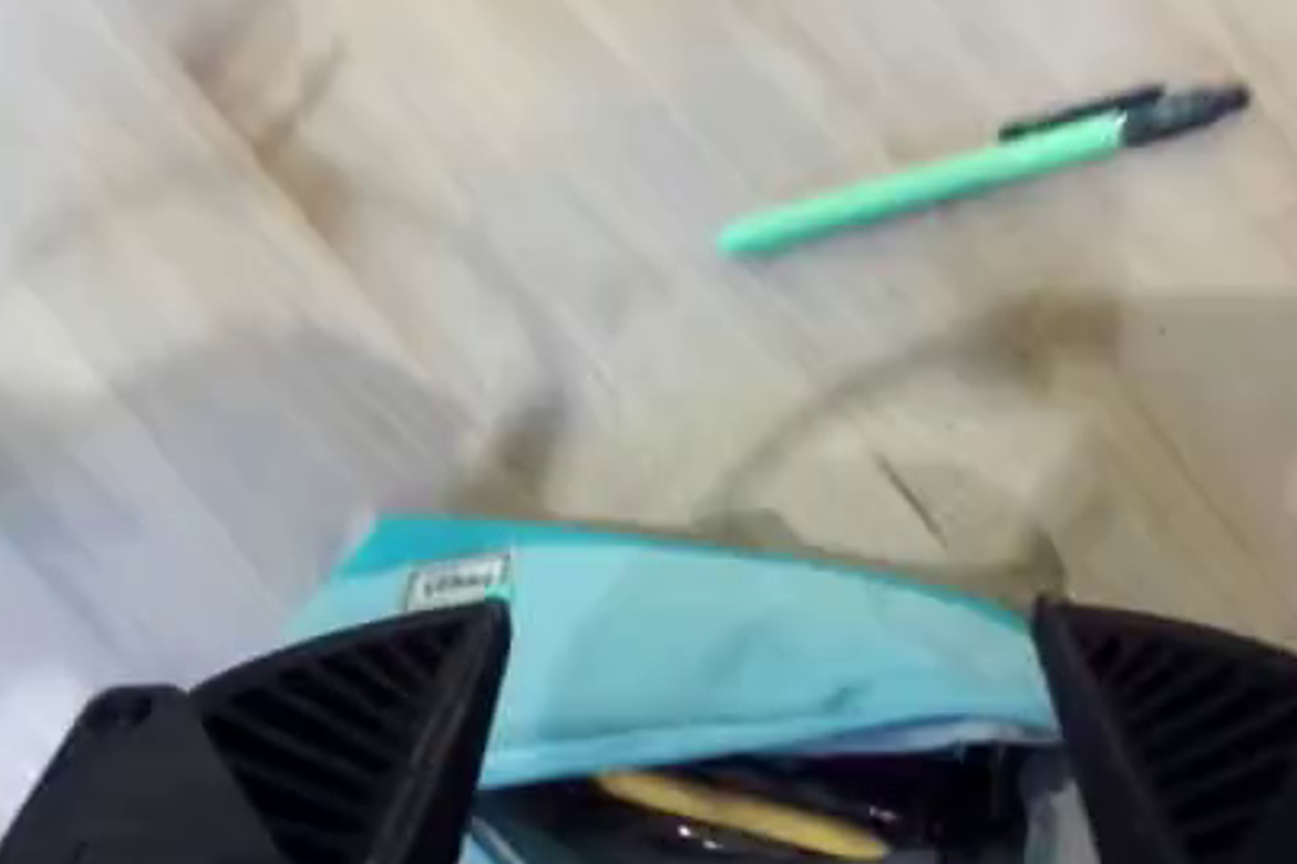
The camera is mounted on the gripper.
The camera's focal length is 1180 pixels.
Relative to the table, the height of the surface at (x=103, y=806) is 26.0 cm.
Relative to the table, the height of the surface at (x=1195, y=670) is 21.8 cm.
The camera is 34.5 cm above the table.
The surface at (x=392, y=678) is 22.9 cm above the table.
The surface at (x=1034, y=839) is 2.5 cm above the table.
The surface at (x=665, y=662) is 6.8 cm above the table.
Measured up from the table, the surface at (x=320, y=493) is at 0.0 cm.
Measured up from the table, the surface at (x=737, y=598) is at 4.9 cm.
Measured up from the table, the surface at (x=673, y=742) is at 8.4 cm.
